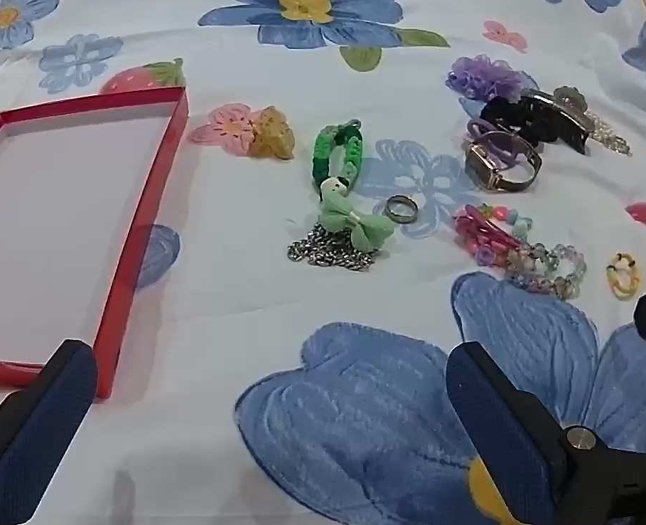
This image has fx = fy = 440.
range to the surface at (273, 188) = 29.8 centimetres.
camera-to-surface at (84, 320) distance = 21.1 centimetres.
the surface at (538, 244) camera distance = 26.4 centimetres.
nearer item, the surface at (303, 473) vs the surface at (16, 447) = The surface at (16, 447).
